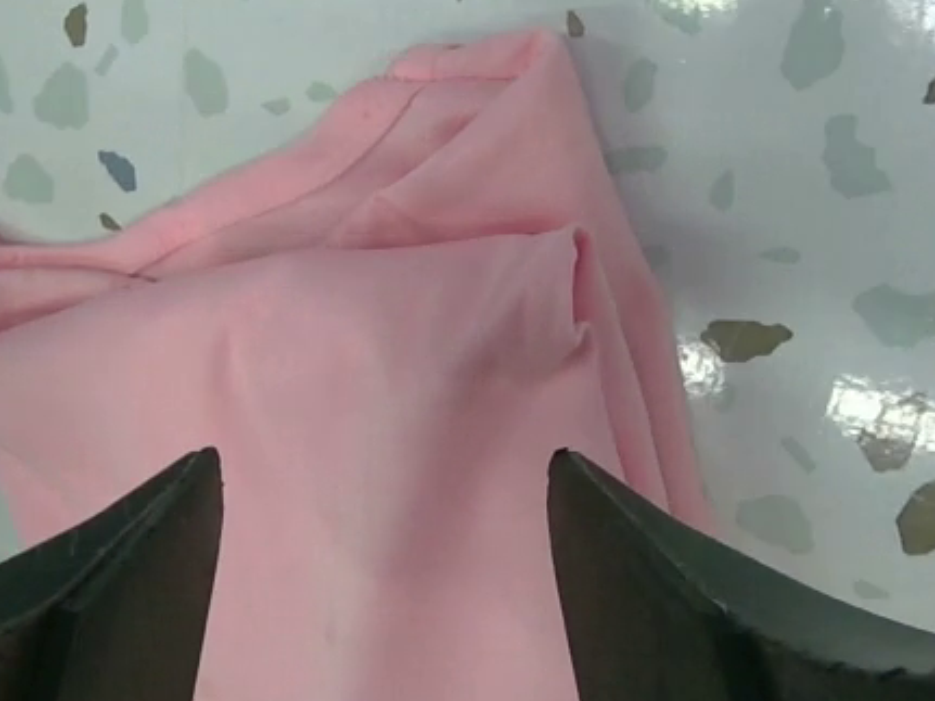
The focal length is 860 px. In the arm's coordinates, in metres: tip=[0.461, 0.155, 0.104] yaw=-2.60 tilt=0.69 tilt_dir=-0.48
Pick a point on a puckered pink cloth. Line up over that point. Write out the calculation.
Puckered pink cloth: pixel (404, 307)
Going straight down, the gripper lands at: (460, 400)
Offset right in the picture ≈ -0.014 m
Offset up in the picture ≈ 0.019 m
Picture right, in the arm's axes = (cos(yaw), sin(yaw)) = (cos(-2.60), sin(-2.60)) = (-0.857, -0.516)
Picture up, in the arm's axes = (-sin(yaw), cos(yaw)) = (0.516, -0.857)
Move = offset right * picture right + offset up * picture up = -0.014 * (-0.857, -0.516) + 0.019 * (0.516, -0.857) = (0.022, -0.009) m
Target = tip + move = (0.461, 0.155) + (0.022, -0.009) = (0.483, 0.146) m
Length of the move = sqrt(0.022^2 + (-0.009)^2) = 0.024 m
Lined up already (within 0.02 m)? 0.024 >= 0.02, so no
